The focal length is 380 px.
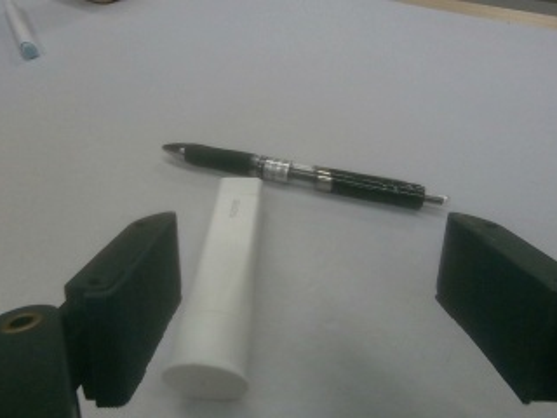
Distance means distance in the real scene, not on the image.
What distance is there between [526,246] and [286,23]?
1.056ft

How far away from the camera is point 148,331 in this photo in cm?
7.8

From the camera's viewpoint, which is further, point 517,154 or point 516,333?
point 517,154

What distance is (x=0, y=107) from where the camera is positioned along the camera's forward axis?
0.264 meters

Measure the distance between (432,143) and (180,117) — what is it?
0.513 feet

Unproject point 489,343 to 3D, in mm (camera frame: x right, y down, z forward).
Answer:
(46, 29, 81)

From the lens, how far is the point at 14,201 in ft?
0.651

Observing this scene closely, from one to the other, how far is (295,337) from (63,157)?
0.572 ft

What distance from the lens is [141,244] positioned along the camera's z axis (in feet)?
0.261

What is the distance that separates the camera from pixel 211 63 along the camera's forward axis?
296 millimetres

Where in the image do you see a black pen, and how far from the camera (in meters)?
(303, 175), 0.193 meters

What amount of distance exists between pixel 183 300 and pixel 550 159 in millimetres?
200

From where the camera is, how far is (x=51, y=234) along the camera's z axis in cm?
18.1

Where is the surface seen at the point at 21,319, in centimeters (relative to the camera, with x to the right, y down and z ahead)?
(-4.3, 1.9, 6.3)

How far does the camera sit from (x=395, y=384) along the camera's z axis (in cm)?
12.9

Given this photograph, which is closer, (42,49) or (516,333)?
(516,333)

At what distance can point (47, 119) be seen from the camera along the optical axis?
0.825ft

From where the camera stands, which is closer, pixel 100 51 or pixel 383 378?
pixel 383 378

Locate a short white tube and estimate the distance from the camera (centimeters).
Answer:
[218, 284], 13.0 centimeters
